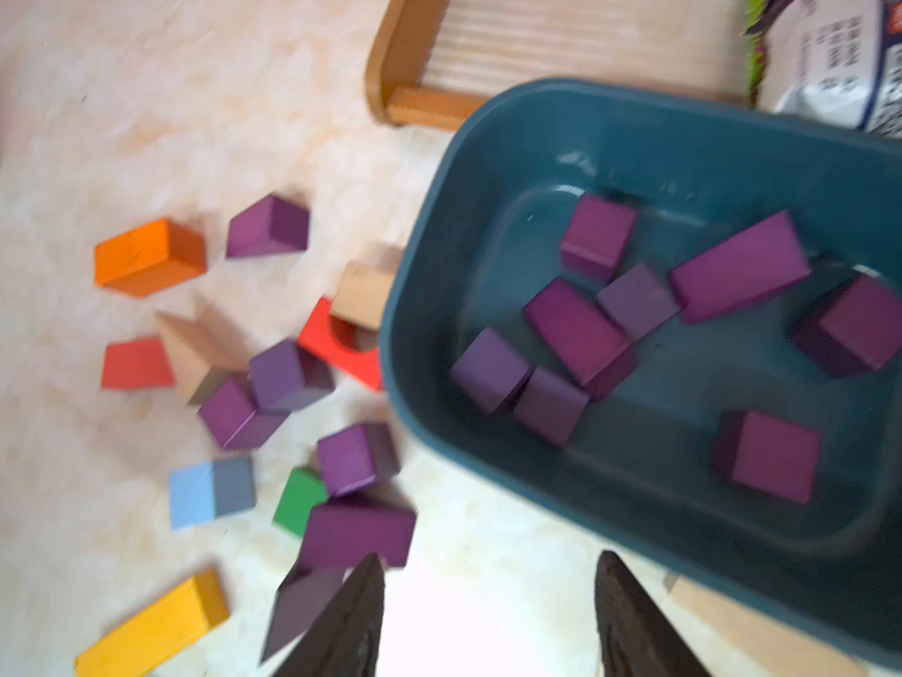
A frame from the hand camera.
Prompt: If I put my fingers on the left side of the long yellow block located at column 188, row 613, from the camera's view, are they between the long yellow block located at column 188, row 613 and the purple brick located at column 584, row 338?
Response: no

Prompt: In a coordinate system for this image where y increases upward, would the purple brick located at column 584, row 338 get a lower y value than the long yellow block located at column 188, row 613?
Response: no

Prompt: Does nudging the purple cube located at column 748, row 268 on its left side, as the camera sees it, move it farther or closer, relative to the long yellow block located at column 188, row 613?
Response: farther

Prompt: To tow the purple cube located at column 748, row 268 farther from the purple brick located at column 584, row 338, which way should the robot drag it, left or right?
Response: right

